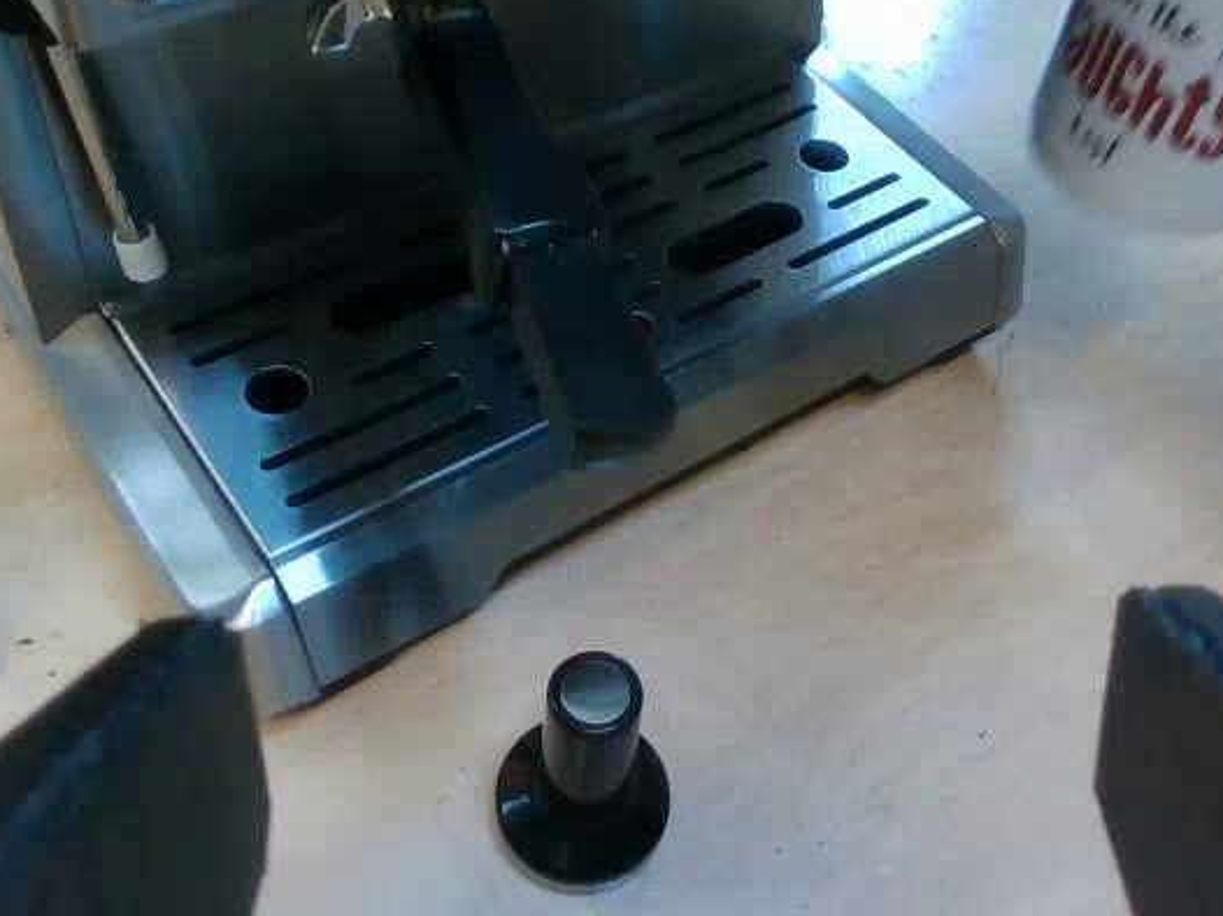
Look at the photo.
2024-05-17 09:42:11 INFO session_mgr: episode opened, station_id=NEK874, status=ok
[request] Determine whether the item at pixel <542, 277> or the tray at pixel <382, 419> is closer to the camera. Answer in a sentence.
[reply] Out of the item at pixel <542, 277> and the tray at pixel <382, 419>, closest to the camera is the item at pixel <542, 277>.
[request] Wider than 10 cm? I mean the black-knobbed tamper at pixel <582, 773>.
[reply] no
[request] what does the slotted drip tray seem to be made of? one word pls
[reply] metal
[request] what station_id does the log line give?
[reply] The station_id is NEK874.
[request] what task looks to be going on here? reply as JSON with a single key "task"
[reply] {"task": "making espresso"}
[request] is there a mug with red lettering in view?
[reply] yes, at the upper right
